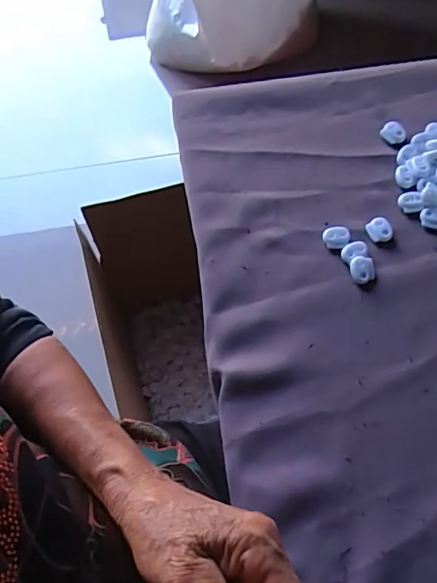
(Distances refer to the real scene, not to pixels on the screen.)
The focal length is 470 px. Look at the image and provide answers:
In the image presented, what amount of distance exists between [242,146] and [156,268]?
1.410 ft

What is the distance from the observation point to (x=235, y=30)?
122.6 cm

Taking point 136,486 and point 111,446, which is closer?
point 136,486

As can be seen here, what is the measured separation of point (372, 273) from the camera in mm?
378

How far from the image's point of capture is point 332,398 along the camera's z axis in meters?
0.33

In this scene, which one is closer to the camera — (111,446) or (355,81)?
(111,446)

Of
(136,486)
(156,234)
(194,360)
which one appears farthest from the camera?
(194,360)

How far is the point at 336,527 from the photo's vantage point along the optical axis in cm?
28.4

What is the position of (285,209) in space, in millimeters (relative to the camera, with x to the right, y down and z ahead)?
(59, -62, 419)

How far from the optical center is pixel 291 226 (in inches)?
16.17

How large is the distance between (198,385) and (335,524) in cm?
59.2

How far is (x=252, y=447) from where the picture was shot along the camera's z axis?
31.4 centimetres

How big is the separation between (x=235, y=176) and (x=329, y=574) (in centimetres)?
33.0

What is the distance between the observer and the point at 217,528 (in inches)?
8.07

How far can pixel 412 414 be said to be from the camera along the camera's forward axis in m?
0.32

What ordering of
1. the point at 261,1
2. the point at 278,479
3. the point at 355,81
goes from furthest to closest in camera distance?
the point at 261,1, the point at 355,81, the point at 278,479

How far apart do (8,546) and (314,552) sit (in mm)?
188

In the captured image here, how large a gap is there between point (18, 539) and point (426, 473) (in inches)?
10.10

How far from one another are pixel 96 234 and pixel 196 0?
643mm

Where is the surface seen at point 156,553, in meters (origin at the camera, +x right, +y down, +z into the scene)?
(-0.029, 0.124, 0.201)

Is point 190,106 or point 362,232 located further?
point 190,106

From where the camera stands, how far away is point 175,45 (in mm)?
1304

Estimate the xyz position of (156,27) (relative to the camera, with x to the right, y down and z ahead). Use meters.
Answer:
(-0.139, -0.598, 1.282)
